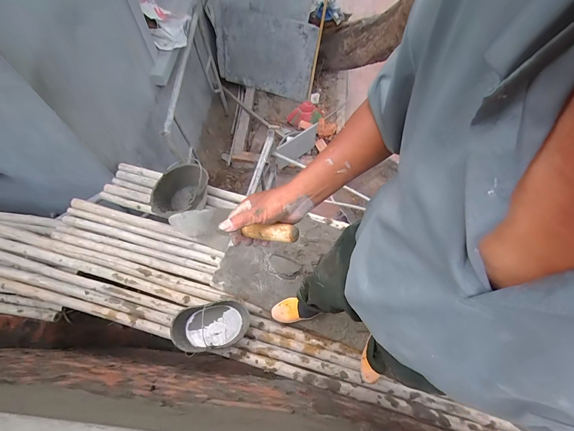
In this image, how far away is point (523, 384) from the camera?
0.22 meters

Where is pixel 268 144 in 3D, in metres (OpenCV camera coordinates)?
(-0.120, -0.453, 1.905)

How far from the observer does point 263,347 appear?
1.33 metres

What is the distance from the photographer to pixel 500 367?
0.24 m

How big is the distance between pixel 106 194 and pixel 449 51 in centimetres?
185.8

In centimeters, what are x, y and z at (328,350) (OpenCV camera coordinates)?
(19.0, 61.3, 134.7)

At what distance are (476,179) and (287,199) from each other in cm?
29.4

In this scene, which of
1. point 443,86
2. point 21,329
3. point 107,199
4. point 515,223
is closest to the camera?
point 515,223

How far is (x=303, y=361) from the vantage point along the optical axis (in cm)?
132.3

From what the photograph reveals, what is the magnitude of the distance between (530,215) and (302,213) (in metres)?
0.32

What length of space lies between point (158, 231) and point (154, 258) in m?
0.14

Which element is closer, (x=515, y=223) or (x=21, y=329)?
(x=515, y=223)

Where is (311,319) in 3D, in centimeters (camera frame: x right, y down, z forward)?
(11.1, 47.2, 134.8)

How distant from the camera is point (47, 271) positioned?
1.45 meters

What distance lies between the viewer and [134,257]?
4.886ft

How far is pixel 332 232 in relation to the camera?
156.7 cm

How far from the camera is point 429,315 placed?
28.5 cm

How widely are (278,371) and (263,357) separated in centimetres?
8.8

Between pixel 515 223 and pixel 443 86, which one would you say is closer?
pixel 515 223

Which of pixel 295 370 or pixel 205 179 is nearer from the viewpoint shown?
pixel 295 370

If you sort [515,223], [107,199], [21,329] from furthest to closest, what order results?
[107,199] > [21,329] > [515,223]

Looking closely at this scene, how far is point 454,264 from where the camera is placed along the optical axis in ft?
0.73

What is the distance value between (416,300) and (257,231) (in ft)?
0.89
